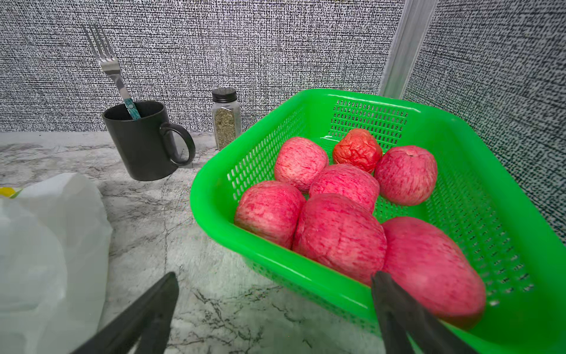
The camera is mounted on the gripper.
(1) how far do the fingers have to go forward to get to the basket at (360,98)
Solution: 13.0 in
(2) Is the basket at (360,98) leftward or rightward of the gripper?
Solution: Right
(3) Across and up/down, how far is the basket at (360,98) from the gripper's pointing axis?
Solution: 6.2 in to the right, 1.4 in up
